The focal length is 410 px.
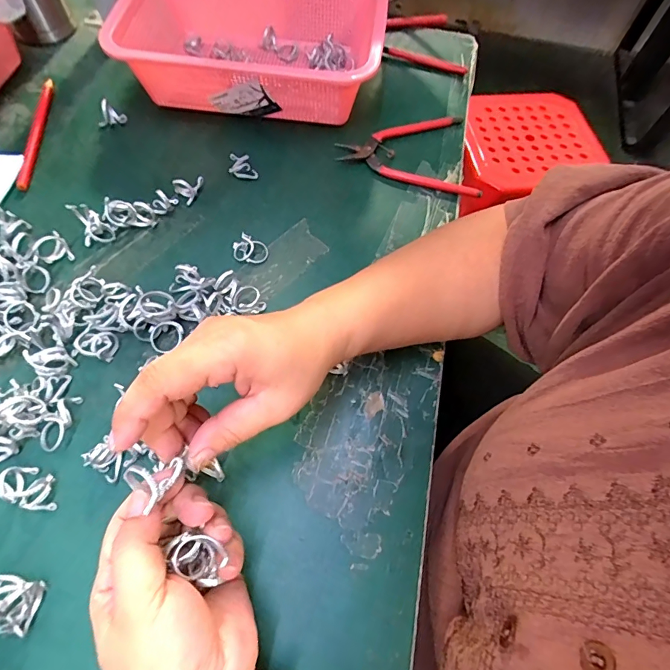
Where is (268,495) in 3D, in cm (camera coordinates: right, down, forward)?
(-4.6, 11.1, 28.3)

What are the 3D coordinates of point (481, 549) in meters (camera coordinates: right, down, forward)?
(0.085, 0.124, 0.237)

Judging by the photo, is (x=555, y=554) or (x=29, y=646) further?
(x=29, y=646)

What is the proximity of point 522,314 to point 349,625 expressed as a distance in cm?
23.8

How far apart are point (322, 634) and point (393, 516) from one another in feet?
0.264

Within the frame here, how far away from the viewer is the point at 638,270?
21.3cm

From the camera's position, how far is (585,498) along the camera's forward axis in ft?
0.658

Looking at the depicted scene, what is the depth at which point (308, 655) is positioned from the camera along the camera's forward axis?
0.798ft

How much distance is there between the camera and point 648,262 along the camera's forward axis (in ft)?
0.682

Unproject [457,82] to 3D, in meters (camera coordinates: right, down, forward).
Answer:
(0.145, -0.300, 0.487)

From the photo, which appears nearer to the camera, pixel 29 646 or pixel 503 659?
pixel 503 659

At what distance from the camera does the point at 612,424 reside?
20.2 centimetres

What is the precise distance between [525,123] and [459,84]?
490 millimetres

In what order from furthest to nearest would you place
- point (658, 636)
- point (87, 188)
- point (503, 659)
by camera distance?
point (87, 188), point (503, 659), point (658, 636)

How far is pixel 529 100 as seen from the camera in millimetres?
895

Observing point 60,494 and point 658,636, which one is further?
point 60,494

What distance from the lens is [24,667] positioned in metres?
0.238

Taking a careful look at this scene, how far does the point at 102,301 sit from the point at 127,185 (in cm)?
13.0

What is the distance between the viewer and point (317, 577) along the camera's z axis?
26.2cm

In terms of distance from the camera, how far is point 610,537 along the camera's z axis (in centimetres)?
18.8

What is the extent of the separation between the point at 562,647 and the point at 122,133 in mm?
541

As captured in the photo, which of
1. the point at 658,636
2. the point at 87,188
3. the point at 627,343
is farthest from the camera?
the point at 87,188

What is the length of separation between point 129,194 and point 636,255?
0.403m
